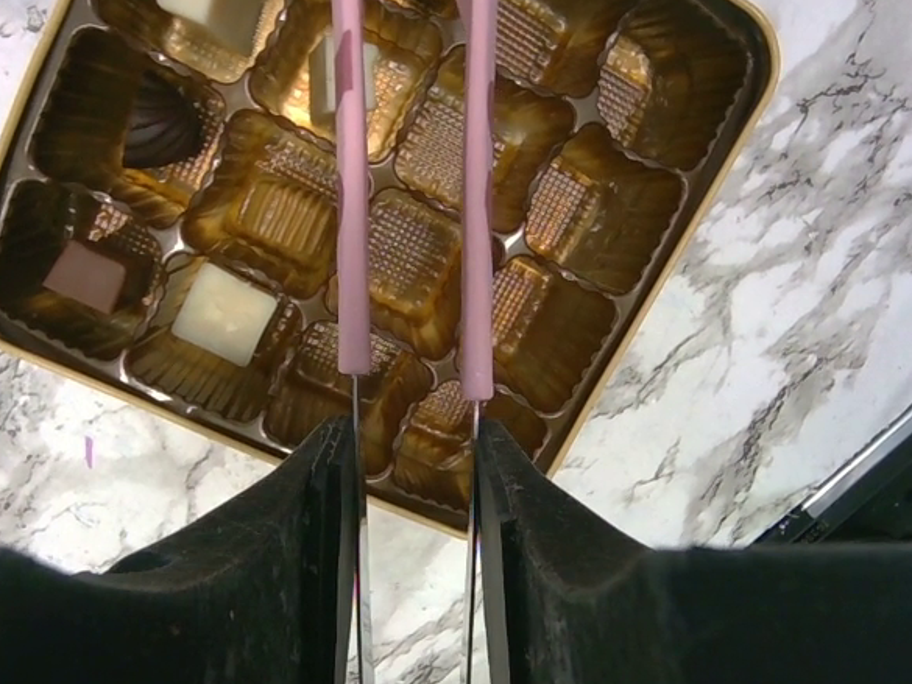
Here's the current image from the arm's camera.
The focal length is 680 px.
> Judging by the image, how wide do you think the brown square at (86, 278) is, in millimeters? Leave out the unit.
19
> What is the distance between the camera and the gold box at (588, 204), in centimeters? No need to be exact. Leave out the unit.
25
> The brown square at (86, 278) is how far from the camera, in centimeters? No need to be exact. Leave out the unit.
20
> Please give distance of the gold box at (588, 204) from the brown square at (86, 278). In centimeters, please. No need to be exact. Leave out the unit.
17
